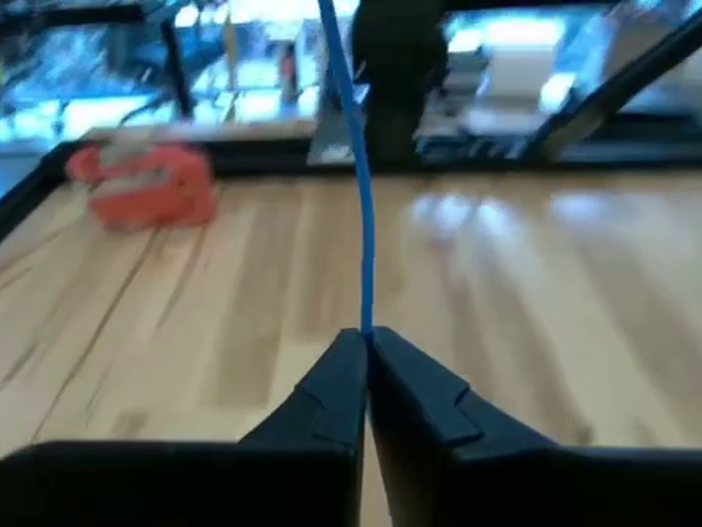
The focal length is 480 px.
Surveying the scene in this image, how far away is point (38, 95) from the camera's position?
3011mm

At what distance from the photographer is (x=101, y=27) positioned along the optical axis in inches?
61.07

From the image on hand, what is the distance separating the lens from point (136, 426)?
261mm

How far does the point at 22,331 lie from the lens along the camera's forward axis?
1.053 ft

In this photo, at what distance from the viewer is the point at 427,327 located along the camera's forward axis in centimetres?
32.4

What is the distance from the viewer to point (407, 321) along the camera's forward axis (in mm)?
328

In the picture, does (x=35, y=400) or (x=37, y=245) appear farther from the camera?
(x=37, y=245)

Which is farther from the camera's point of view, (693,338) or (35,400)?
(693,338)

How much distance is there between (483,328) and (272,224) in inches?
8.14

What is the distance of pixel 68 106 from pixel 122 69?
728mm

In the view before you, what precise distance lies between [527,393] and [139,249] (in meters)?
0.324

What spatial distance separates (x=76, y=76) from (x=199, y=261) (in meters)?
3.348

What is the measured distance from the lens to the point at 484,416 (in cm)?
6.5

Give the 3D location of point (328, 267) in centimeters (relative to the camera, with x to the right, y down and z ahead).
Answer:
(-1.9, 0.3, 37.7)

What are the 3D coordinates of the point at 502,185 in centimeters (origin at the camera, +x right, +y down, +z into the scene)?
(14.7, -7.7, 47.9)

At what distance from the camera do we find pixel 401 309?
337 millimetres

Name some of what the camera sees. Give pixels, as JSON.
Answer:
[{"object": "cord", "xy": [366, 196]}]

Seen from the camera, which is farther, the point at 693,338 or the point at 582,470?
the point at 693,338
